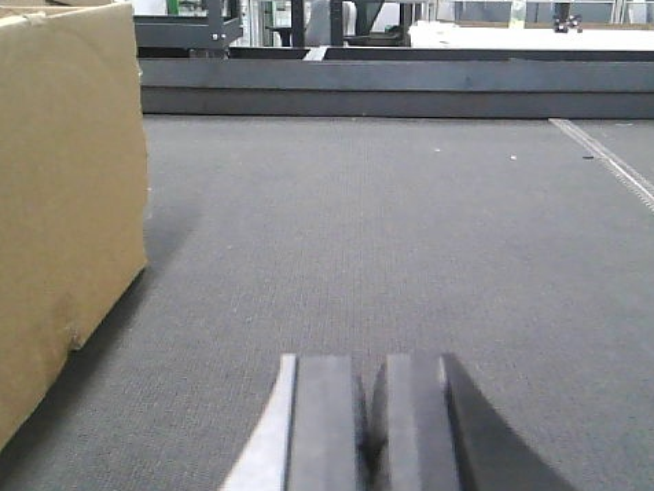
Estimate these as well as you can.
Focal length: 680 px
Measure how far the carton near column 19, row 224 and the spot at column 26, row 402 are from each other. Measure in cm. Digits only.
9.2
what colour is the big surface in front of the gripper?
dark grey
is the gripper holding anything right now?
no, it isn't holding anything.
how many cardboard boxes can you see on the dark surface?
just one
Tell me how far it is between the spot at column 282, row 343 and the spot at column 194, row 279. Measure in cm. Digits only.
11.5
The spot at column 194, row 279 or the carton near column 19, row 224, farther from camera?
spot at column 194, row 279
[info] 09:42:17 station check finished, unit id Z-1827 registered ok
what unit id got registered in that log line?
Z-1827
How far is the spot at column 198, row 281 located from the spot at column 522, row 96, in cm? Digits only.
61.4
